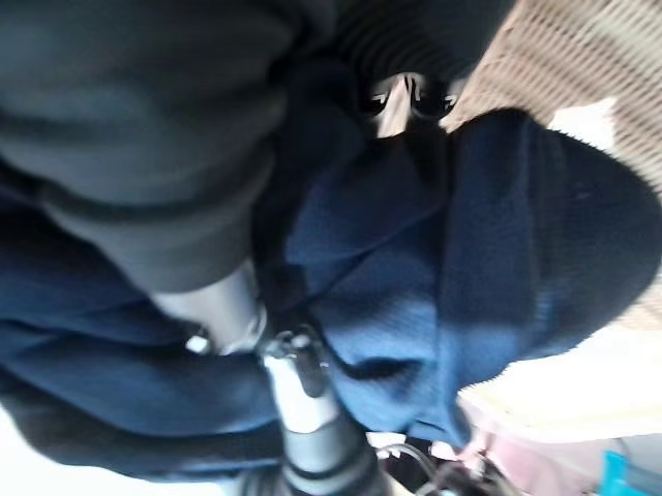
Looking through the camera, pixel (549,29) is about 241mm away.
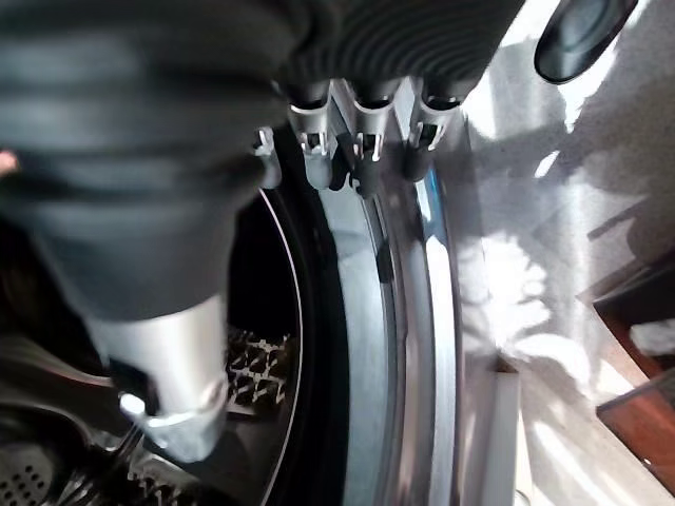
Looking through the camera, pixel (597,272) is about 510mm away.
